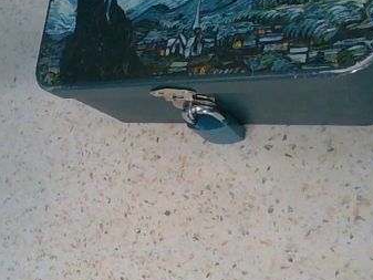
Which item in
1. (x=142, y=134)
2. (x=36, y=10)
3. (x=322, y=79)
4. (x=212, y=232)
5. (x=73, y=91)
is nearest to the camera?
(x=322, y=79)

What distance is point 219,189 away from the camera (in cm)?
25.3

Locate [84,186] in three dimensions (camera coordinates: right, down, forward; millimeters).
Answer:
(-72, 33, 300)

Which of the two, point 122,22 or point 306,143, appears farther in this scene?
point 306,143

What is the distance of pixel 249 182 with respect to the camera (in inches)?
9.67

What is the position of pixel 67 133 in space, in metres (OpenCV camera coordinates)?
(-0.089, -0.005, 0.320)

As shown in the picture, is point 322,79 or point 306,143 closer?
point 322,79

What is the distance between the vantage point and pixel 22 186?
33.0 cm

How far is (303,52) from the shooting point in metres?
0.170

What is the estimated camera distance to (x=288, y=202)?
0.765 feet

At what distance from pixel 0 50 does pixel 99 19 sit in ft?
0.672

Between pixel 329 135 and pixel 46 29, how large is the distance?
0.540ft

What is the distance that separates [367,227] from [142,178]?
0.432ft

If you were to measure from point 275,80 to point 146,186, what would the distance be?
0.420 feet

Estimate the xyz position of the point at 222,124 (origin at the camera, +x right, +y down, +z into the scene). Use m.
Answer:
(0.018, -0.008, 0.233)

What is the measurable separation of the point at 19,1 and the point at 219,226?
28.4 centimetres

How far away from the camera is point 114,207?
0.283m

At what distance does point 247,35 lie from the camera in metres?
0.183

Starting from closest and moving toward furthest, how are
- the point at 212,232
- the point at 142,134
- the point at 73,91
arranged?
the point at 73,91 < the point at 212,232 < the point at 142,134

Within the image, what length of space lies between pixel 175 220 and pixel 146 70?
3.94 inches

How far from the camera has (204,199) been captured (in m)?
0.255

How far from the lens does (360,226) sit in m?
0.215
